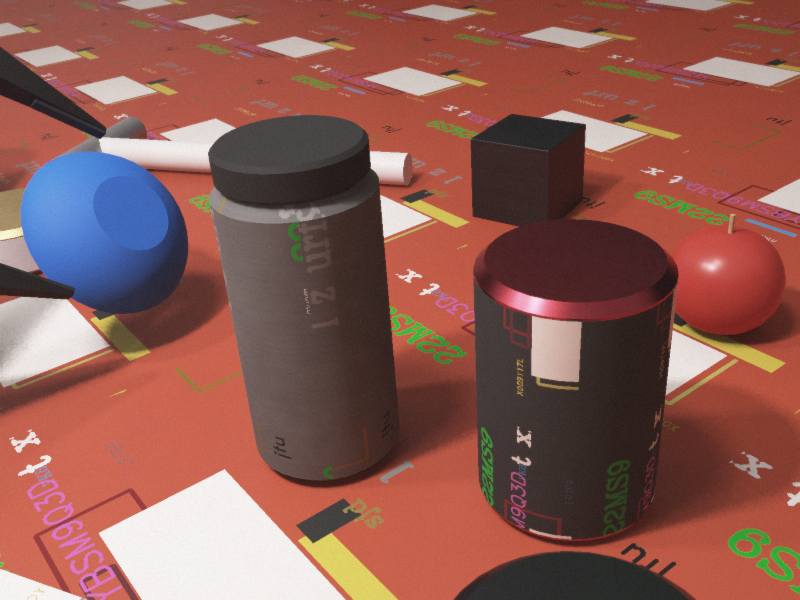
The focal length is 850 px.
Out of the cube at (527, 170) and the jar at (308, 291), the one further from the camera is the cube.
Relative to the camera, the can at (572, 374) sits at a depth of 30 cm.
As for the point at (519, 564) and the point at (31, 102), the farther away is the point at (31, 102).
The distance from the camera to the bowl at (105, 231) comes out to 44 cm.
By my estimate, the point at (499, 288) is 30 cm from the camera.
